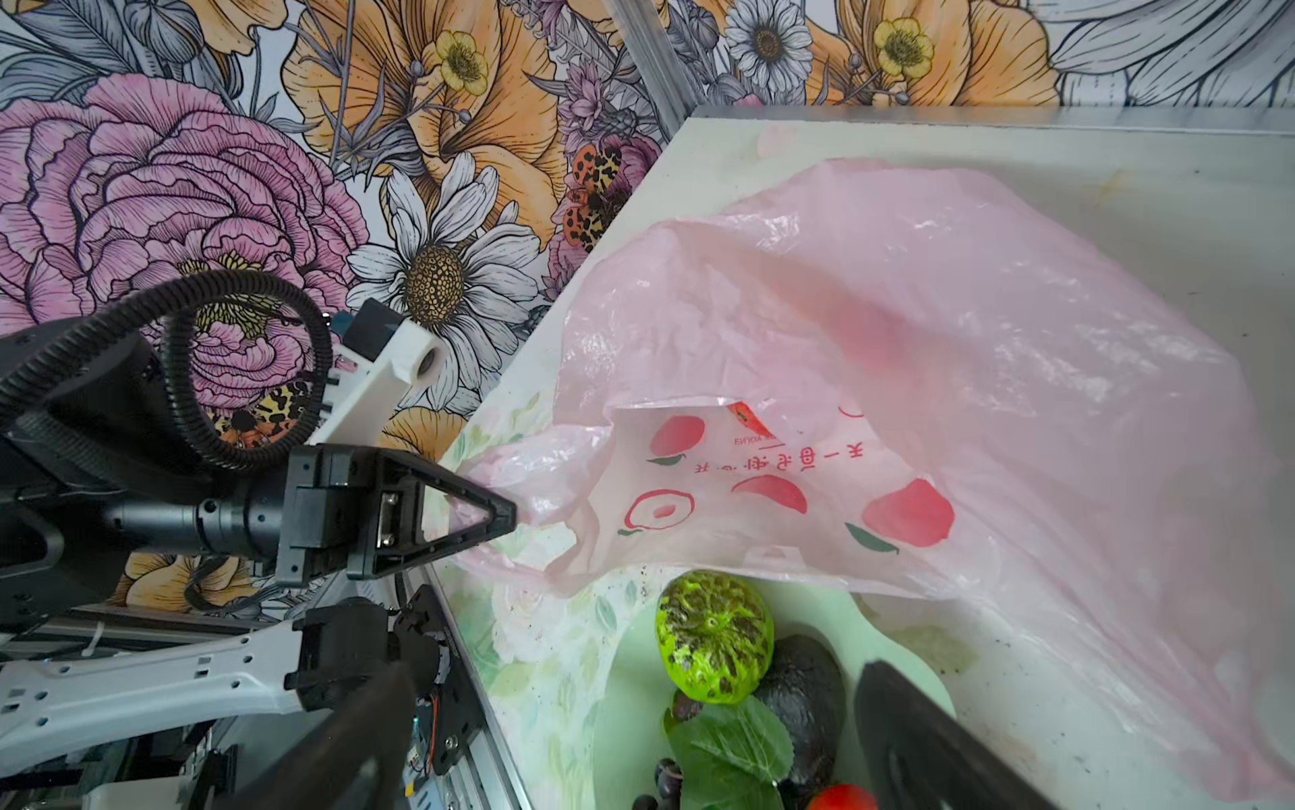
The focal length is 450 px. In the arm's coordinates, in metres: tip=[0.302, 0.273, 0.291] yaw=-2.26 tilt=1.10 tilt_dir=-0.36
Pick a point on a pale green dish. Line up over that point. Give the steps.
Pale green dish: pixel (816, 611)
Where the gripper would land: (860, 703)
Offset right in the picture ~ -0.009 m
Offset up in the picture ~ 0.048 m
Picture right, in the arm's axes = (cos(yaw), sin(yaw)) = (cos(-2.26), sin(-2.26)) = (-0.636, -0.772)
Picture up, in the arm's axes = (-sin(yaw), cos(yaw)) = (0.772, -0.636)
Move = offset right * picture right + offset up * picture up = -0.009 * (-0.636, -0.772) + 0.048 * (0.772, -0.636) = (0.043, -0.024) m
Goal = tip + move = (0.302, 0.273) + (0.043, -0.024) = (0.345, 0.249) m
Length of the move = sqrt(0.043**2 + (-0.024)**2) = 0.049 m
Lined up already (within 0.02 m)? 0.049 >= 0.02, so no
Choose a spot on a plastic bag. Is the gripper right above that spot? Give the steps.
Plastic bag: pixel (780, 423)
Where the gripper would land: (860, 703)
Offset right in the picture ~ 0.014 m, after correcting for the viewing angle (in raw pixels, the point is left of the landing spot)
Offset up in the picture ~ 0.119 m
Picture right, in the arm's axes = (cos(yaw), sin(yaw)) = (cos(-2.26), sin(-2.26)) = (-0.636, -0.772)
Picture up, in the arm's axes = (-sin(yaw), cos(yaw)) = (0.772, -0.636)
Move = offset right * picture right + offset up * picture up = 0.014 * (-0.636, -0.772) + 0.119 * (0.772, -0.636) = (0.083, -0.086) m
Goal = tip + move = (0.302, 0.273) + (0.083, -0.086) = (0.385, 0.187) m
Length of the move = sqrt(0.083**2 + (-0.086)**2) = 0.120 m
Lined up (within 0.02 m)? 0.120 >= 0.02, so no
